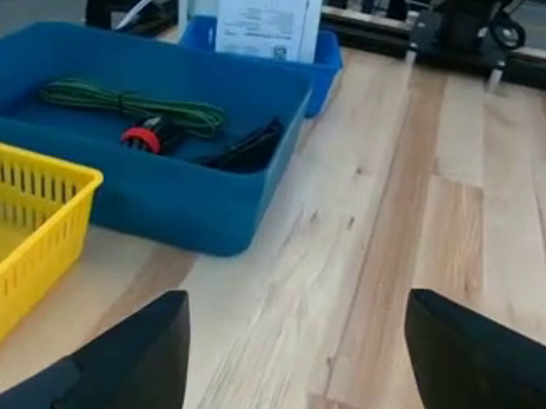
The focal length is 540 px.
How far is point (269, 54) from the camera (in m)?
0.543
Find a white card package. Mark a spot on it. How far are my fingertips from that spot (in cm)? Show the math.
Where the fingertips would meet: pixel (303, 315), depth ~ 11.0 cm
White card package: pixel (267, 12), depth ~ 52.2 cm
Forward = object depth - fingertip depth = 52.2 - 11.0 = 41.2 cm
Right of the fingertips ~ 0.4 cm
Down from the fingertips ~ -22.1 cm
Distance = sqrt(forward**2 + right**2 + down**2) = sqrt(41.2**2 + 0.4**2 + (-22.1)**2) = 46.8 cm
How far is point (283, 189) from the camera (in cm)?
41.9
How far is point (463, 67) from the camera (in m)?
0.689
